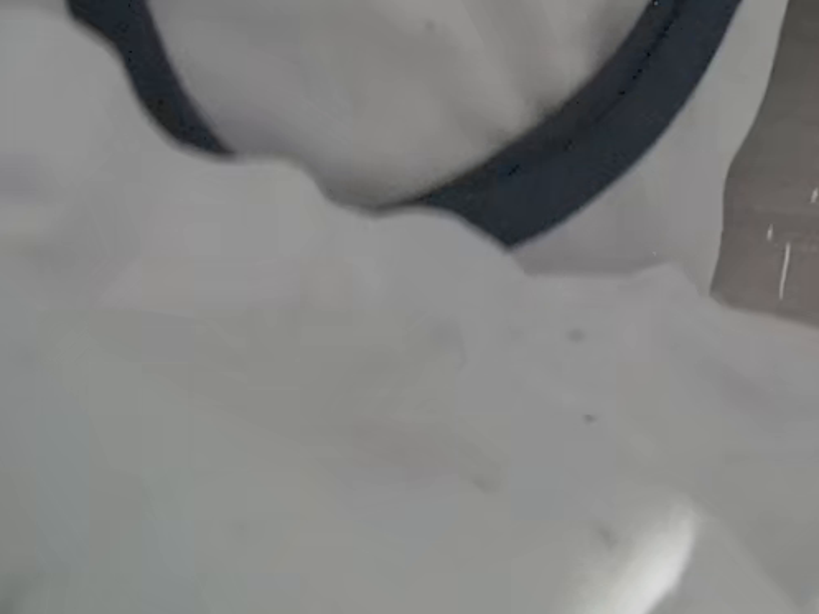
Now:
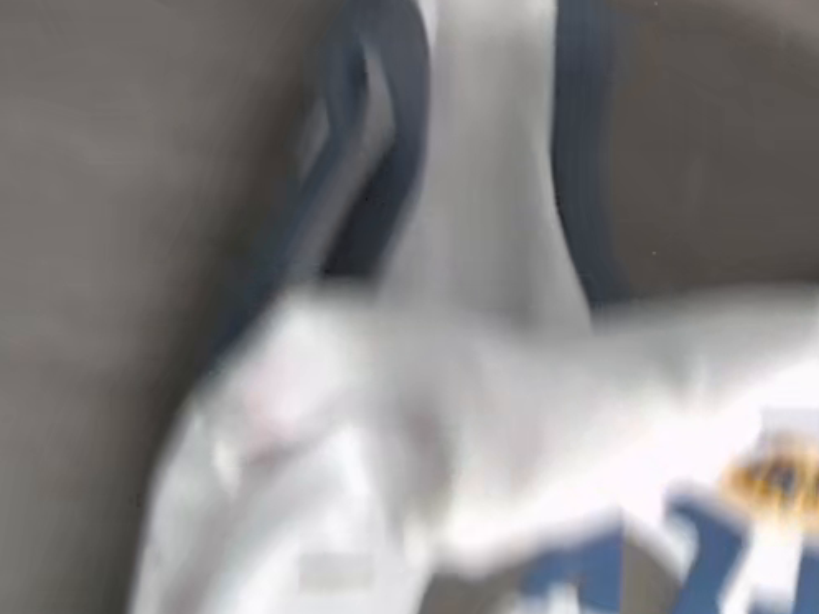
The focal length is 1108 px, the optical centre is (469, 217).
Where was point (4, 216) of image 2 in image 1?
out of view
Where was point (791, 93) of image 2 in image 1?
out of view
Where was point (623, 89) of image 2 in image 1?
out of view
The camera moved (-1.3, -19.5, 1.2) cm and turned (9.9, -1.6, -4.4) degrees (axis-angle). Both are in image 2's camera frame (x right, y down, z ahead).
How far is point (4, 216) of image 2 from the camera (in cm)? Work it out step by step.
Same point in image 1: out of view, so can't triangulate
Depth ≈ 16.5 cm
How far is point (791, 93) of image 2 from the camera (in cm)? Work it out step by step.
Same point in image 1: out of view, so can't triangulate
Depth ≈ 25.3 cm
